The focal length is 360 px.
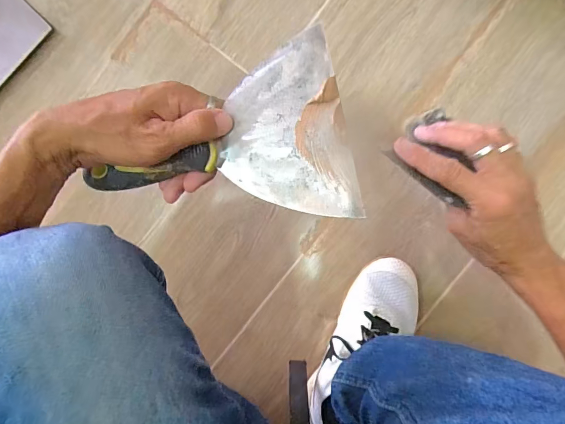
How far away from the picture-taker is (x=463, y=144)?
0.939 feet

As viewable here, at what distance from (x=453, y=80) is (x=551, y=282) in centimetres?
34.6

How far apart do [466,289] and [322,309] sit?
0.708 feet

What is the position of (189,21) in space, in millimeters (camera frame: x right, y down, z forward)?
(-141, -289, 543)

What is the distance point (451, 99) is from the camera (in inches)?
20.84

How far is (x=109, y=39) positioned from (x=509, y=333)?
743 millimetres

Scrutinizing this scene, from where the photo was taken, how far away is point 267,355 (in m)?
0.548

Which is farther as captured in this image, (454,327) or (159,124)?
(454,327)

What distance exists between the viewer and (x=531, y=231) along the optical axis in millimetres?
288

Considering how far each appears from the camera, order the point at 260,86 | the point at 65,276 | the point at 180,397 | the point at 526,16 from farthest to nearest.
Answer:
the point at 526,16 > the point at 260,86 > the point at 180,397 > the point at 65,276

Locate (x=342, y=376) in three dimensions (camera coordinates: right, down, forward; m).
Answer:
(0.069, 0.188, 0.409)

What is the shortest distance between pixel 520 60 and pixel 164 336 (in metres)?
0.601

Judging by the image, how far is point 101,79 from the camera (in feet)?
1.795

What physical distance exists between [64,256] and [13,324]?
4.0cm

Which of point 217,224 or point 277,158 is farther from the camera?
point 217,224

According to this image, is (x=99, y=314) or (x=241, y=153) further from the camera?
(x=241, y=153)

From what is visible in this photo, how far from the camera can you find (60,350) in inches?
7.26

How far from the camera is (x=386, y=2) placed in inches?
21.09

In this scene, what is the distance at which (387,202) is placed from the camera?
20.72 inches

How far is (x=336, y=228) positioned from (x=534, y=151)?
314 millimetres

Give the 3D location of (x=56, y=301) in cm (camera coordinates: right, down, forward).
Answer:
(-11.8, 4.6, 18.7)

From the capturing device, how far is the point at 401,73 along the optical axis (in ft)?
1.750

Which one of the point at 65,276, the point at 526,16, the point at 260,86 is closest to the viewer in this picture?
the point at 65,276
